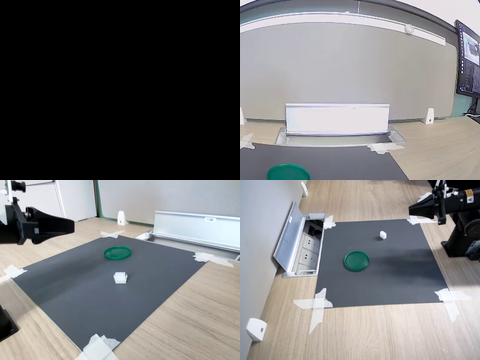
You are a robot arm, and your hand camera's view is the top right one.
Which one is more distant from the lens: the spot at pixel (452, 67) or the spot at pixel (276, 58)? spot at pixel (452, 67)
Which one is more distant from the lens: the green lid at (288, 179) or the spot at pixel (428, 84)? spot at pixel (428, 84)
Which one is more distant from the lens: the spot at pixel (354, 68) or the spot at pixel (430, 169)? spot at pixel (354, 68)
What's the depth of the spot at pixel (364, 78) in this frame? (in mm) 511
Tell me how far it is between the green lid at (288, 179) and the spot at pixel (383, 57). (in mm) 426
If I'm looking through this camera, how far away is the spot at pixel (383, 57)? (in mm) 511
